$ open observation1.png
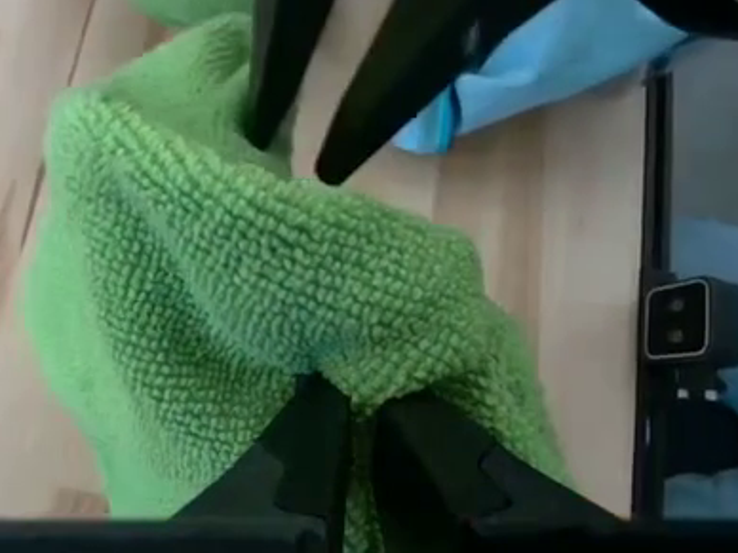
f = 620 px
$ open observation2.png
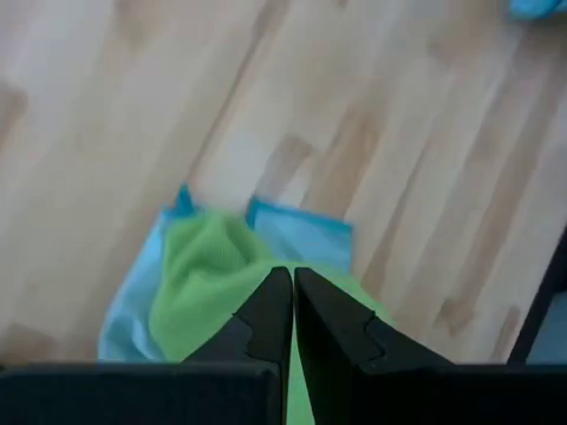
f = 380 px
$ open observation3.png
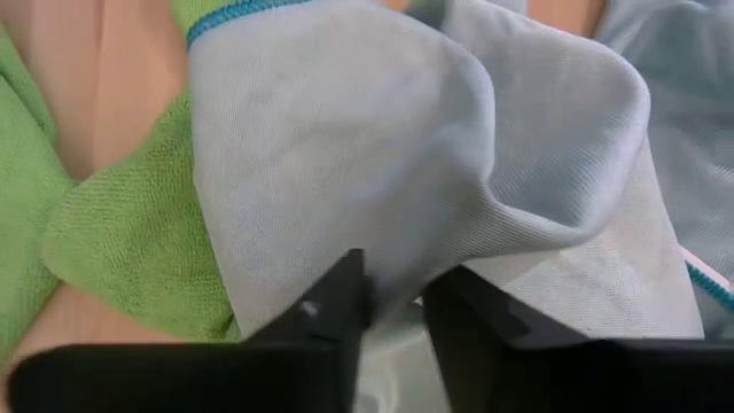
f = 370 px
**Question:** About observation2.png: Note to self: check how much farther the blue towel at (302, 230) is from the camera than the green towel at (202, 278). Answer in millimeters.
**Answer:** ~61 mm

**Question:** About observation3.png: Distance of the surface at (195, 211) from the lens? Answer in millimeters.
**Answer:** ~156 mm

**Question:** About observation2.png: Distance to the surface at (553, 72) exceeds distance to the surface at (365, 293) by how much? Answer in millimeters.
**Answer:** ~59 mm

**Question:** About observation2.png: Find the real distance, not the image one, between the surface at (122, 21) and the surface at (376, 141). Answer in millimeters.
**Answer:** ~247 mm

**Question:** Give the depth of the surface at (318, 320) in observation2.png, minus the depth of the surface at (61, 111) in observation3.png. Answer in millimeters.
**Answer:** -141 mm

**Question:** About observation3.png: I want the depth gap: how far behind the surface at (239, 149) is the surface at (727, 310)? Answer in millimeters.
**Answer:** ~32 mm

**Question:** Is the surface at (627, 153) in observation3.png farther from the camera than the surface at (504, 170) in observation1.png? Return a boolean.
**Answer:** False

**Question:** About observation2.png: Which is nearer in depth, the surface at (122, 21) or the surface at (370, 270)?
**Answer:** The surface at (122, 21)

